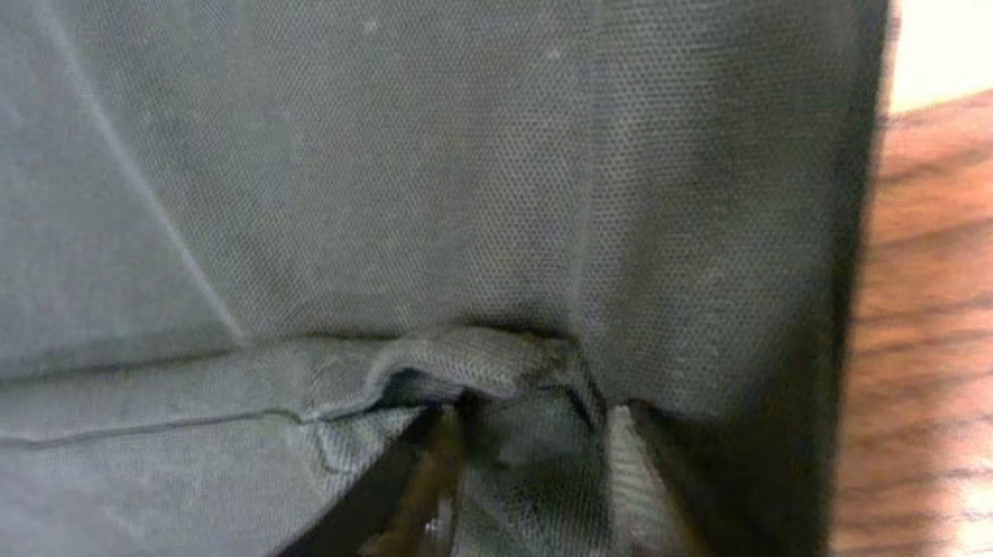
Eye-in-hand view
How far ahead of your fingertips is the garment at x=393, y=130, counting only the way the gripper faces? 0.031 meters from the fingertips.
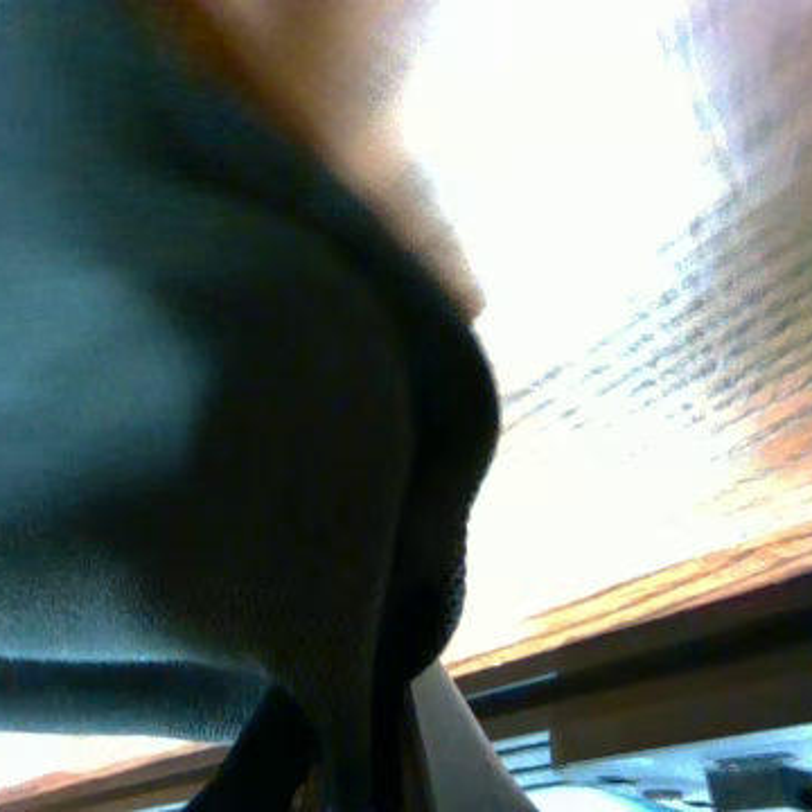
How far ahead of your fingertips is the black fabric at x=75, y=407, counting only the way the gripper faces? 0.026 meters from the fingertips.
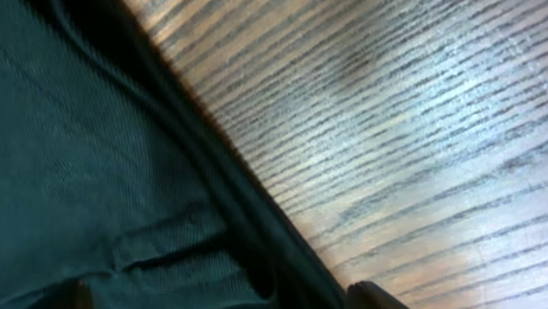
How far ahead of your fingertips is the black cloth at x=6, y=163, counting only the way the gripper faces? 0.053 meters from the fingertips.
